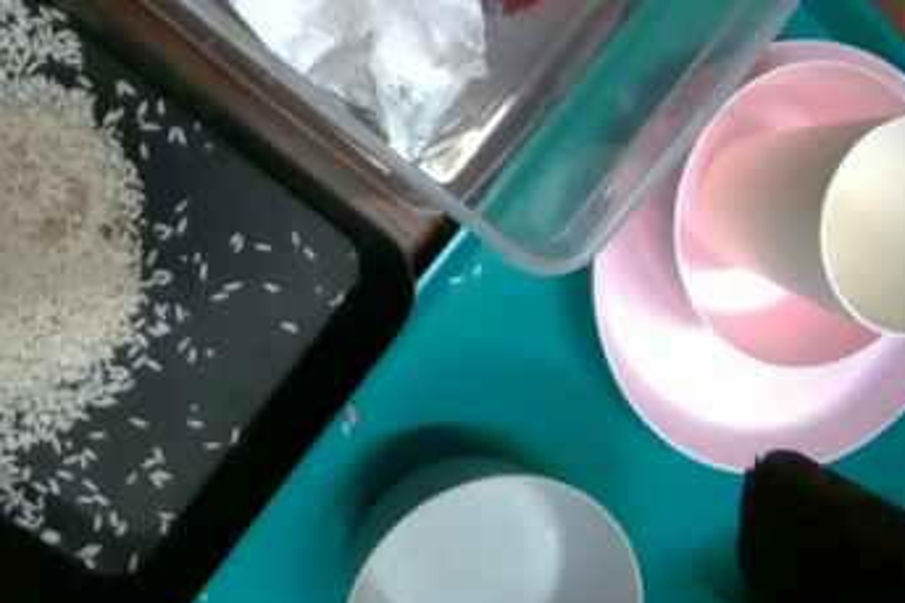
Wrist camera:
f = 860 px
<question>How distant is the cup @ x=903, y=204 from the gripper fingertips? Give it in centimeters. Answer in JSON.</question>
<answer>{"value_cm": 29}</answer>
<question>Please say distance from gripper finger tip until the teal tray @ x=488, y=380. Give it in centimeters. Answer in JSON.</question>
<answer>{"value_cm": 28}</answer>
